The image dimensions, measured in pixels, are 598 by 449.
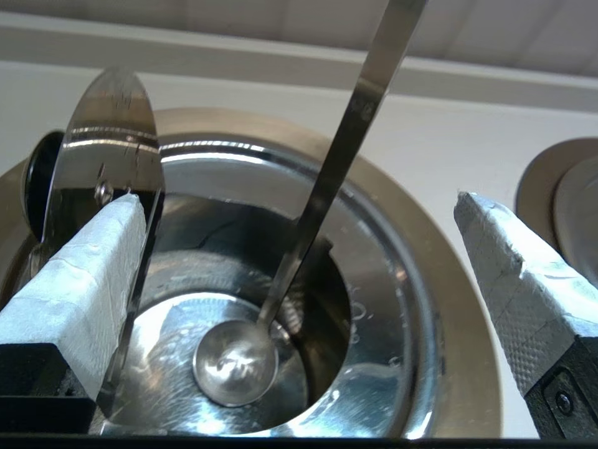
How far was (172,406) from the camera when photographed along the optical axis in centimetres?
18.9

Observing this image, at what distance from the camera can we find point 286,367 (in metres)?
0.22

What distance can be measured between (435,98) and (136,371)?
346 millimetres

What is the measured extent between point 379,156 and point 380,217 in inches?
2.83

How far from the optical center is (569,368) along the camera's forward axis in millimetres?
81

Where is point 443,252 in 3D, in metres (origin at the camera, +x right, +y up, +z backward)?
(0.099, -0.020, -0.287)

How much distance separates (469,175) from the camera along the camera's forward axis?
1.142 feet

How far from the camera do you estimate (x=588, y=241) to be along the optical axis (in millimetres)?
327

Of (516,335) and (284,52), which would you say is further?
(284,52)

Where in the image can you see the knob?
[35, 193]

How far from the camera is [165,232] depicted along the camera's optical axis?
242 millimetres

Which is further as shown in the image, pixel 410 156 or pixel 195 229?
pixel 410 156

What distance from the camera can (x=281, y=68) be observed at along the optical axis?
342mm

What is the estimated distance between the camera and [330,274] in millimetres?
258

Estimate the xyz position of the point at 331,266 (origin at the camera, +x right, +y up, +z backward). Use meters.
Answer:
(0.020, -0.027, -0.261)

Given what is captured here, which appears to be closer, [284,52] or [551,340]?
[551,340]

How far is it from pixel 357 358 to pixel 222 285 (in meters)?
0.09

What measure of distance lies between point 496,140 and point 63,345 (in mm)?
397
